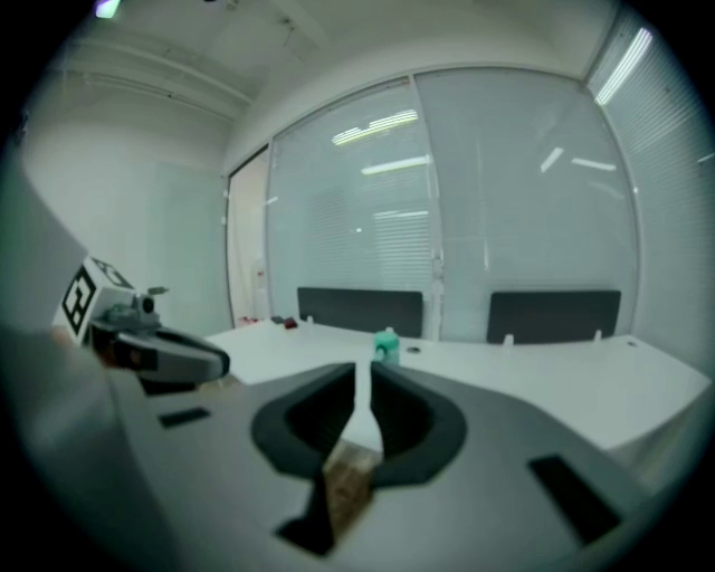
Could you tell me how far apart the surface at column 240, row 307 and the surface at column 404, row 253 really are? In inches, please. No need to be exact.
They're about 93 in apart.
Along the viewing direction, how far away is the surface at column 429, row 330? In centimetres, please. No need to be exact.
That's 77 cm.
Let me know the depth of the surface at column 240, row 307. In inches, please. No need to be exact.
82 in or so.
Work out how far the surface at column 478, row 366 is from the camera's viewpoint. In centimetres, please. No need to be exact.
About 50 cm.
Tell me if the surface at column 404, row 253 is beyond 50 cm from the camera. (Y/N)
Y.
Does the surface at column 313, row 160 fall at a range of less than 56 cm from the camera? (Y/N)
N.
